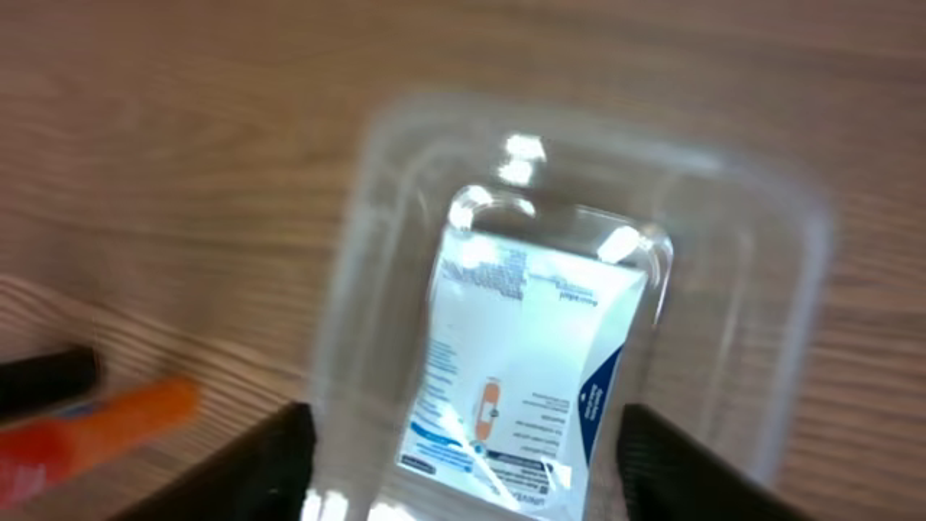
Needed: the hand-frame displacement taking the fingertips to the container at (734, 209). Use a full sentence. The arm brings its fingertips to the container by translating the gripper 12.6 cm right, 0.3 cm up and 13.4 cm forward.
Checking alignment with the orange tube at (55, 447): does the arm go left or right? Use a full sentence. In this image, the orange tube at (55, 447) sits on the gripper's left.
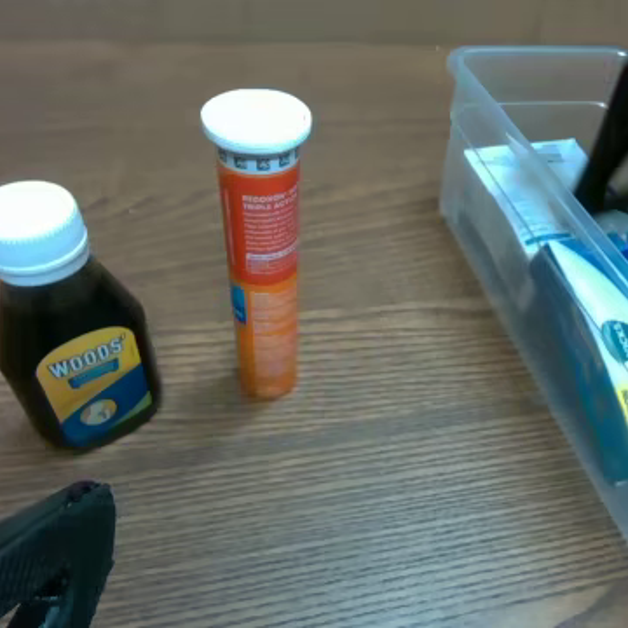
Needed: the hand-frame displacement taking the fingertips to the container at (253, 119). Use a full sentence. The arm brings its fingertips to the container at (253, 119) by translating the gripper 3.9 cm left, 5.0 cm up and 11.0 cm forward.
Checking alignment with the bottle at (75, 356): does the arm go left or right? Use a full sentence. In this image, the bottle at (75, 356) sits on the gripper's left.
